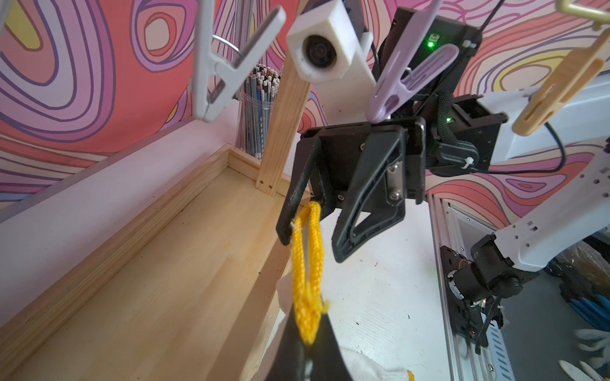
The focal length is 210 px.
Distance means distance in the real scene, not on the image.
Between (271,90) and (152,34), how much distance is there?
24.5 centimetres

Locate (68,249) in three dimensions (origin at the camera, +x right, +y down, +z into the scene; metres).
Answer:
(-0.333, 0.082, 0.297)

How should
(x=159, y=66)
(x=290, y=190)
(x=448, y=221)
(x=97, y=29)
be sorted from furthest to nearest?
(x=448, y=221)
(x=159, y=66)
(x=97, y=29)
(x=290, y=190)

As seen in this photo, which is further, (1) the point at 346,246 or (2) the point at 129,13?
(2) the point at 129,13

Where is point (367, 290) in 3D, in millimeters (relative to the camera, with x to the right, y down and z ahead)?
(115, 183, 404)

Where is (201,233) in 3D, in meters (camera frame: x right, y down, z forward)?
(-0.180, 0.074, 0.366)

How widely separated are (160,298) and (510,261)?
557mm

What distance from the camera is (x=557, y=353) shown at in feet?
1.46

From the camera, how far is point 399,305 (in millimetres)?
405

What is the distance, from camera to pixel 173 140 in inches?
19.37

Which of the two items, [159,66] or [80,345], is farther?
[159,66]

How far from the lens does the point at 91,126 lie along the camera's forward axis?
1.244 ft

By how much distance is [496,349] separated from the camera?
1.346 feet

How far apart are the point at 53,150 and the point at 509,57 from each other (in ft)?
2.90

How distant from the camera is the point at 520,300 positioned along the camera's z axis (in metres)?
0.51

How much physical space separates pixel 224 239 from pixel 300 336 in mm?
337

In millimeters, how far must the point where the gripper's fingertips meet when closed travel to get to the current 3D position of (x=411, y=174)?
122

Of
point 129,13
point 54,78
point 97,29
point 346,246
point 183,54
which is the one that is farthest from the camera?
point 183,54

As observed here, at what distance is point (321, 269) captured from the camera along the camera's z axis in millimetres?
90

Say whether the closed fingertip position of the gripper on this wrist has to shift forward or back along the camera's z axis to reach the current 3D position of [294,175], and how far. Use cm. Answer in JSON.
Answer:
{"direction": "forward", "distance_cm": 7.2}

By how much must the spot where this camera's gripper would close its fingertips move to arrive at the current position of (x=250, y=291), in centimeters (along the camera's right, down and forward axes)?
(-8.8, 10.3, 23.8)

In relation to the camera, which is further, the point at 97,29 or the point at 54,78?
the point at 97,29

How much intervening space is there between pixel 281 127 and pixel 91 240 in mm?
323

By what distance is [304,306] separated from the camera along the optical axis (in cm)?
7.9

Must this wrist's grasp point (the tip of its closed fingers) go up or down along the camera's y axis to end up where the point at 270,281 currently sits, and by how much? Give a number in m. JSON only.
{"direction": "down", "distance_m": 0.096}

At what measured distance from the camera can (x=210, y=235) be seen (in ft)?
1.21

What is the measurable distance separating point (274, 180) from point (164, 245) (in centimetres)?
21.3
